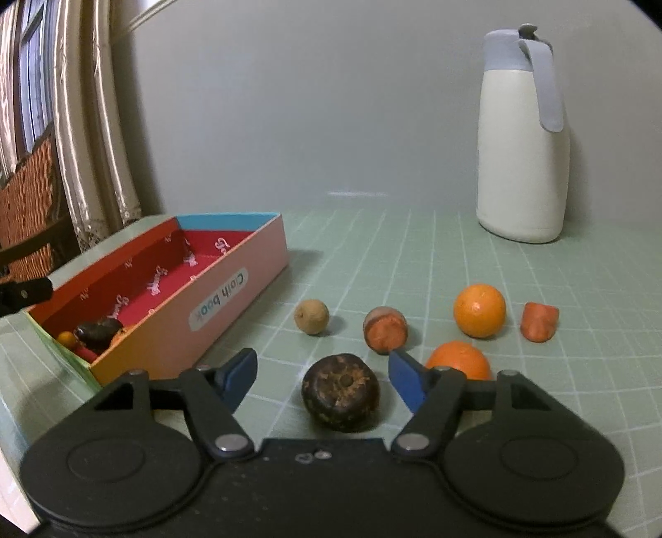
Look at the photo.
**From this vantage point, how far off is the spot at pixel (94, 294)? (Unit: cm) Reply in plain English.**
The spot at pixel (94, 294) appears at a camera distance of 26 centimeters.

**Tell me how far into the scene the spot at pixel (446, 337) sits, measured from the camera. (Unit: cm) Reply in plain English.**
The spot at pixel (446, 337) sits 21 centimeters from the camera.

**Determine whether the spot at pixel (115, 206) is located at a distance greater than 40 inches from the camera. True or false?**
False

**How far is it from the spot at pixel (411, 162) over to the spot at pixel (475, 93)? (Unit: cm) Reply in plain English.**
Between the spot at pixel (411, 162) and the spot at pixel (475, 93), the distance is 16 centimeters.

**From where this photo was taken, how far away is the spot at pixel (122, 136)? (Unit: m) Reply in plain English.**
The distance from the camera to the spot at pixel (122, 136) is 0.61 meters.

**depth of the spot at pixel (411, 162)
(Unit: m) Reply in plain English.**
The camera sees the spot at pixel (411, 162) at a depth of 0.45 meters.

